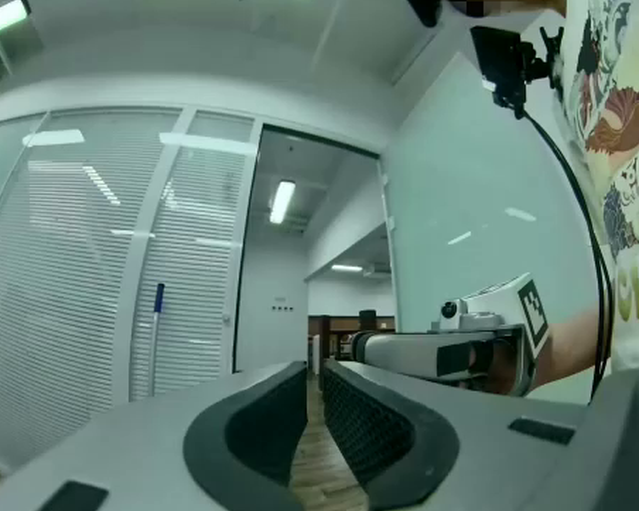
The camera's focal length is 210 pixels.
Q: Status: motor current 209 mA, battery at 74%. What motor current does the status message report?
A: The reported motor current is 209 mA.
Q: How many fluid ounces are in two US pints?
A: 32 fluid ounces
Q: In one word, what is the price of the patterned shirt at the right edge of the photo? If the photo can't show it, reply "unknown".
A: Unknown
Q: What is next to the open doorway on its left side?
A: Glass panels with horizontal blinds are next to the doorway on its left.
Q: The spot at (188, 141): more than 40 cm from the lens or not? (yes/no)
A: Yes
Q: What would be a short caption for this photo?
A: Gripper's view of an office doorway
